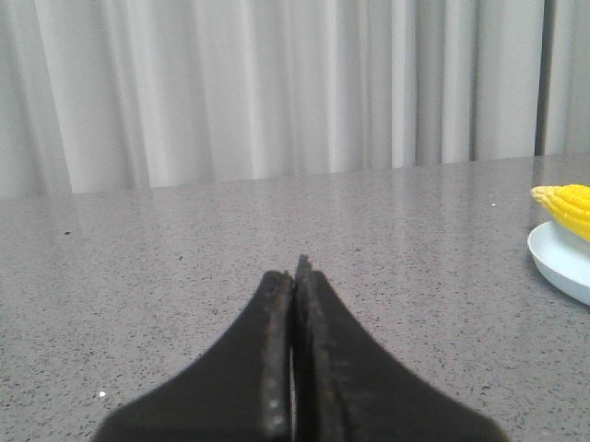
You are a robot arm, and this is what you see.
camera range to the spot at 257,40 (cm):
69.6
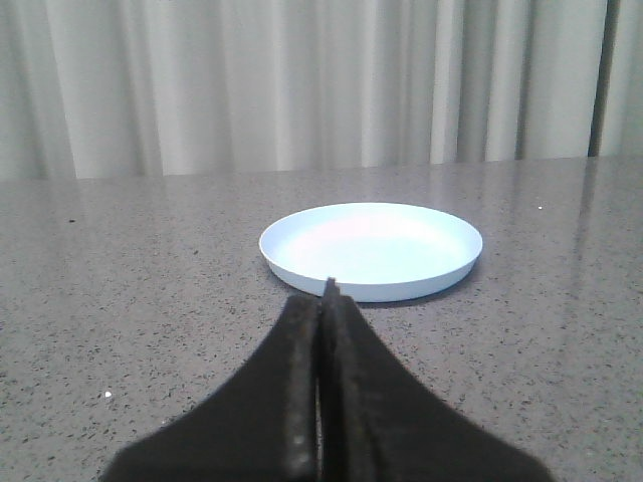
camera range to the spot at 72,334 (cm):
32.3
